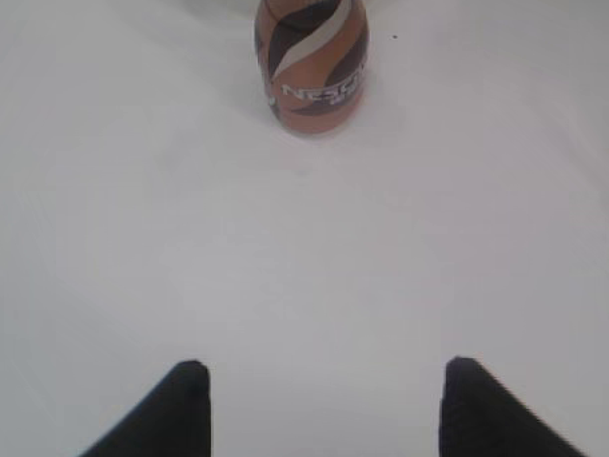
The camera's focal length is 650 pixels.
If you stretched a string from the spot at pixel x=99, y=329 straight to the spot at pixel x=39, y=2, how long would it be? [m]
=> about 0.215 m
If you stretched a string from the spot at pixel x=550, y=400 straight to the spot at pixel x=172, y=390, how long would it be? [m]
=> about 0.302 m
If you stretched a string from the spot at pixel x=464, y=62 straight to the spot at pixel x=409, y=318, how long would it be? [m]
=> about 0.161 m
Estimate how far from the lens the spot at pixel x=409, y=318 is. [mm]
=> about 368 mm
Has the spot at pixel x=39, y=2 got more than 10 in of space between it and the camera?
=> yes
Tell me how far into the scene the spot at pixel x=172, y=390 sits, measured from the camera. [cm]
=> about 10.4 cm
